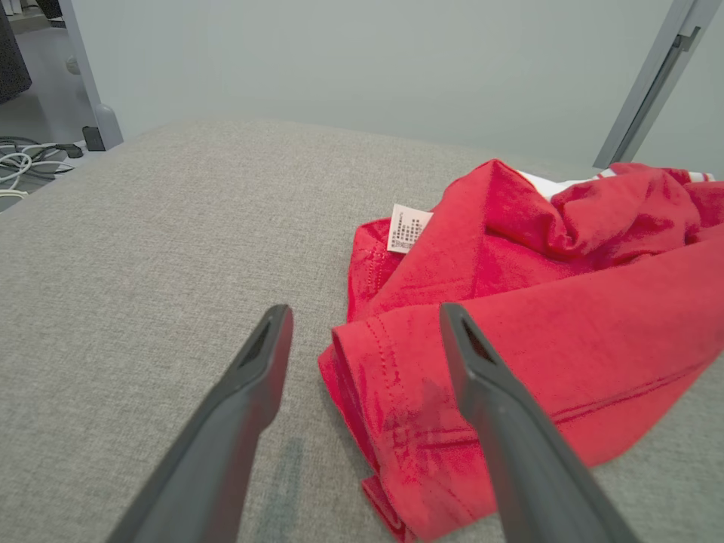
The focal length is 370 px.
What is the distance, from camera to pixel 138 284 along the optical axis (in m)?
0.199

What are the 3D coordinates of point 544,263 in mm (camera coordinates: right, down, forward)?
(102, -4, 205)

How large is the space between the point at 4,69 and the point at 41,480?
1.691m

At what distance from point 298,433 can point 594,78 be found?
0.684 meters

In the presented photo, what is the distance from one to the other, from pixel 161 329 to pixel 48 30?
102.94 inches

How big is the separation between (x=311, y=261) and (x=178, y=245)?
8.1 cm

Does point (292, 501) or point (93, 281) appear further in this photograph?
point (93, 281)

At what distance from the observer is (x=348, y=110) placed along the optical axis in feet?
2.140

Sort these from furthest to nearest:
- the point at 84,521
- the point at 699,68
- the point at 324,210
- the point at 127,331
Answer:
1. the point at 699,68
2. the point at 324,210
3. the point at 127,331
4. the point at 84,521

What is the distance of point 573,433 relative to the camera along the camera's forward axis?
14.2 cm

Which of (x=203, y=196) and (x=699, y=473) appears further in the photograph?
(x=203, y=196)

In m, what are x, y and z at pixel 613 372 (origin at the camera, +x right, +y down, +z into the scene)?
(0.106, 0.043, 0.153)

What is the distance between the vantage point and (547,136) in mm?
633

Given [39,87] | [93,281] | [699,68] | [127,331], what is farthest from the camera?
[39,87]

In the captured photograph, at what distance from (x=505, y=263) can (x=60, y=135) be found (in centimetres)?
139.9

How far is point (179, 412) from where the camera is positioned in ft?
0.496

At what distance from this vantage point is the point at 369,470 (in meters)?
0.139

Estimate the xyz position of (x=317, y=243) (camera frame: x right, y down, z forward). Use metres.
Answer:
(-0.027, -0.016, 0.229)

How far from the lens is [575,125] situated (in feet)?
2.019

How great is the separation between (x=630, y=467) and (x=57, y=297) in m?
0.274

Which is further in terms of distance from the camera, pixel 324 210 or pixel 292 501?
pixel 324 210

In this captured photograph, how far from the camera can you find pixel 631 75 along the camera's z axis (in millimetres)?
553

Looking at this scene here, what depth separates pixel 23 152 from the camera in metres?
0.949
